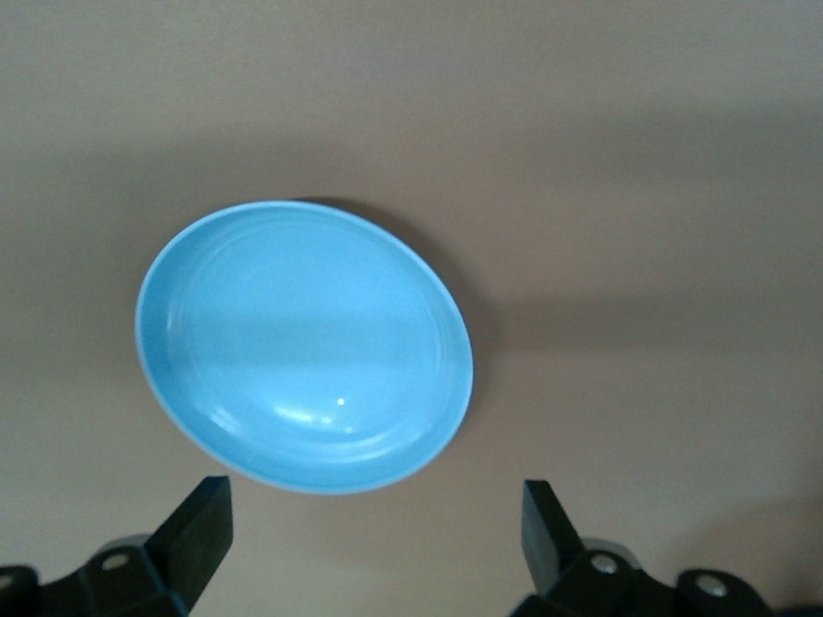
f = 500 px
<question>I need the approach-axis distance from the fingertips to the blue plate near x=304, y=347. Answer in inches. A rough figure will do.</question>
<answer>6 in</answer>
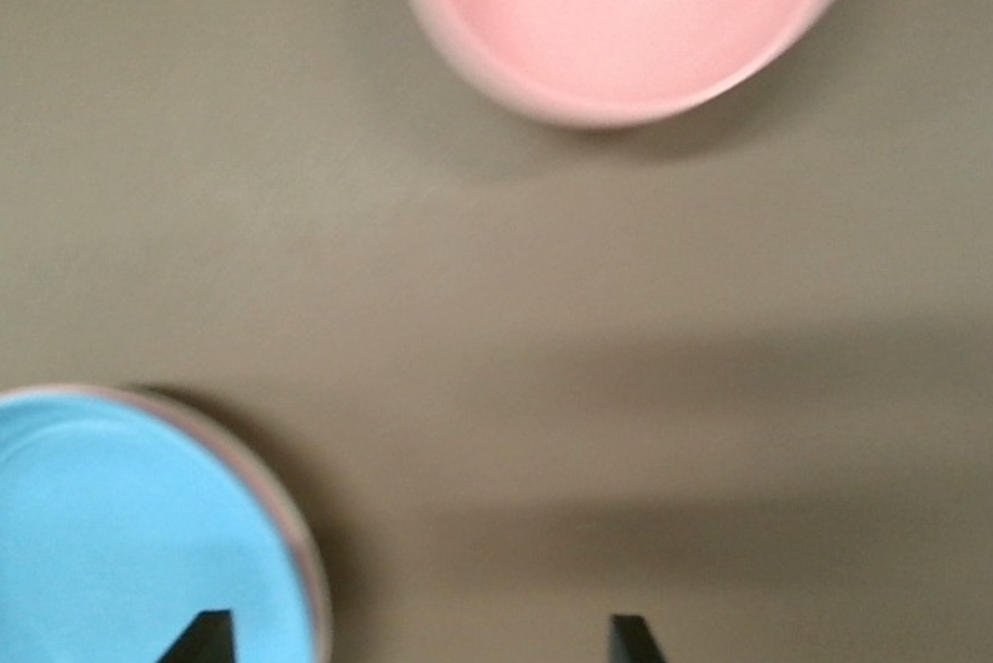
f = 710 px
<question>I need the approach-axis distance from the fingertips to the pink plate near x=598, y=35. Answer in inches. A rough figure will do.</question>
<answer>5 in</answer>
